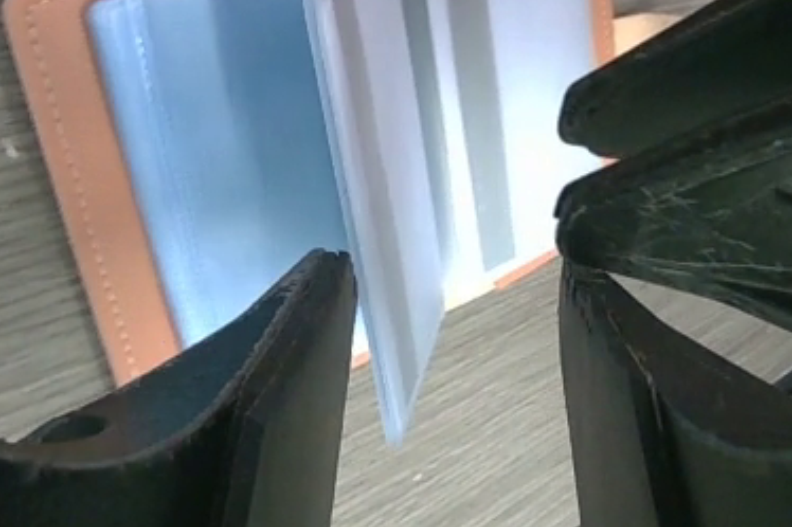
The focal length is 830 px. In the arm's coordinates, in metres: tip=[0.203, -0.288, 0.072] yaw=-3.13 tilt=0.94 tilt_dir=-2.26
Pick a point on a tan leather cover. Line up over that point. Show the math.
Tan leather cover: pixel (43, 11)
Where the gripper would land: (304, 222)
Gap right in the image ≈ -0.049 m
Gap up in the image ≈ 0.047 m
Image right, in the arm's axes = (cos(yaw), sin(yaw)) = (cos(-3.13), sin(-3.13)) = (-1.000, -0.012)
Image up, in the arm's axes = (-sin(yaw), cos(yaw)) = (0.012, -1.000)
Move = gap right × image right + gap up × image up = -0.049 × (-1.000, -0.012) + 0.047 × (0.012, -1.000) = (0.050, -0.046) m
Target = tip + move = (0.203, -0.288) + (0.050, -0.046) = (0.253, -0.334) m
Length of the move = √(0.050² + (-0.046)²) = 0.068 m
Lined up already (within 0.02 m)? 0.068 ≥ 0.02, so no
